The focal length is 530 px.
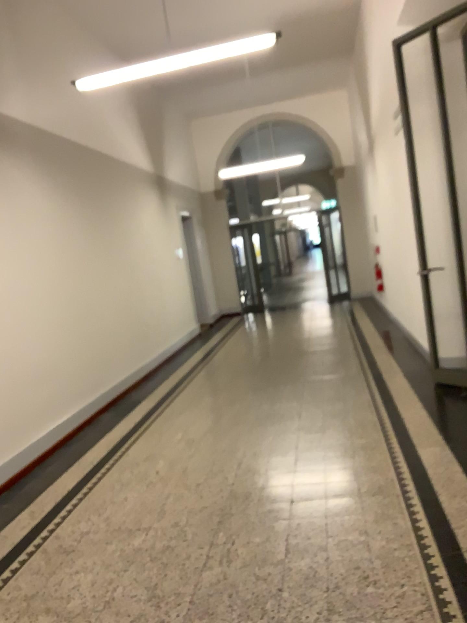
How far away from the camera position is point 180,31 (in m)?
3.69

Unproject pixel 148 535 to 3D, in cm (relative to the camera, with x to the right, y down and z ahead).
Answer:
(-48, 125, 292)

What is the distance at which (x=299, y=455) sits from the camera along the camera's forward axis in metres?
3.69

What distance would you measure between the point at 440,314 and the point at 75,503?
11.1 feet

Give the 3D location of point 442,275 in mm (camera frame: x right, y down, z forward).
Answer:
(1801, -300, 4559)

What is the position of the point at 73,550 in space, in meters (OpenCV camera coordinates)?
(-0.89, 1.32, 2.90)

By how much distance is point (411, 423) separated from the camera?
155 inches

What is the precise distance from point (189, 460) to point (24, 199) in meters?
2.76

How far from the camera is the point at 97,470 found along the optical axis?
13.1 ft

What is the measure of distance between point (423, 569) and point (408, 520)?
0.39m

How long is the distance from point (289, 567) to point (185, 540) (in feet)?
2.09

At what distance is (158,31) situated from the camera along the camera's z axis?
370 cm

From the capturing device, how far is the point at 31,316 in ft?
15.3

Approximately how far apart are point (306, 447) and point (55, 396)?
7.90 ft

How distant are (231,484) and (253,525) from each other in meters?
0.56

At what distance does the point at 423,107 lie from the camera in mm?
4605

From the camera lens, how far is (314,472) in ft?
11.1

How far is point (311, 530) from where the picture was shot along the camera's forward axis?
8.92 ft
